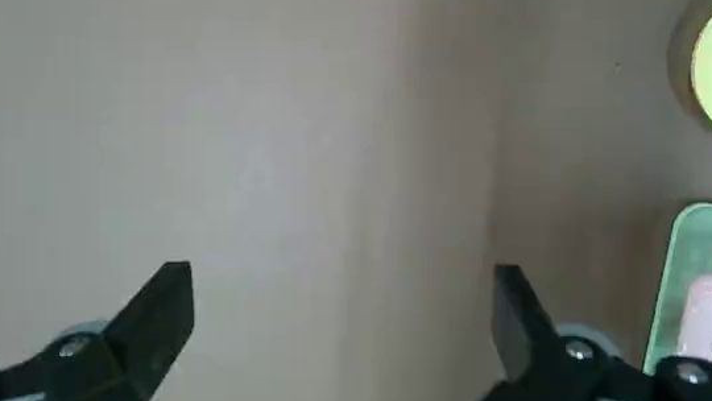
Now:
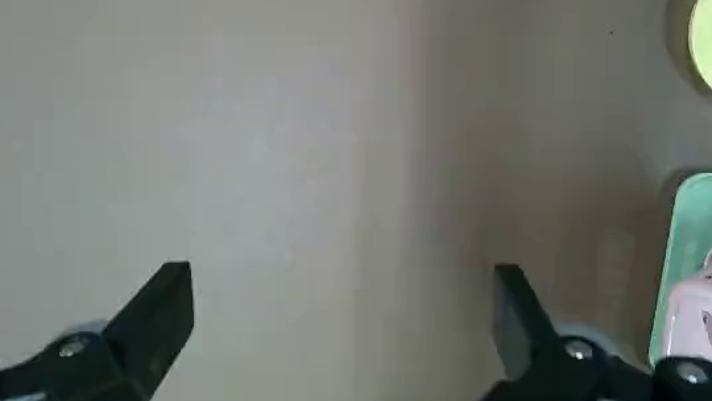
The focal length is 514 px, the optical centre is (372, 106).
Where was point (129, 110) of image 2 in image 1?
[135, 115]
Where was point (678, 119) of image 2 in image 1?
[677, 149]
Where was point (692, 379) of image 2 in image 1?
on the gripper
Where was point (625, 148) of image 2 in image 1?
[625, 175]
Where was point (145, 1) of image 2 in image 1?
[157, 9]
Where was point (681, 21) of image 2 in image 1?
[684, 55]
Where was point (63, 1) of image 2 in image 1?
[75, 5]
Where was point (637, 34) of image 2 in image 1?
[641, 64]
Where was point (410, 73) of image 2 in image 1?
[417, 92]
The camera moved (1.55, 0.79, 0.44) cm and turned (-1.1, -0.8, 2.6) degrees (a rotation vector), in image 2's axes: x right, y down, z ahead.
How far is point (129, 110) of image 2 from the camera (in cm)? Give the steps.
In image 1: (135, 115)
Lens distortion: small
With the camera's turn undone = (135, 115) rotated by (1.1, 0.8, -2.6) degrees = (144, 116)
Parallax in x = 144 − 129 = 15 px
Pixels from centre = 144 − 372 = -228 px
Depth = (focal length × move right − pixels from centre × move ahead) / parallax = (514 × 1.55 − (-228) × 0.44) / 15 = (796.7 − (-100.32)) / 15 = 897.02 / 15 = 59.8 cm
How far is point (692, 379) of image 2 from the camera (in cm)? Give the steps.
In image 1: it moves with the camera, so can't triangulate
Depth by eye ≈ 8.7 cm
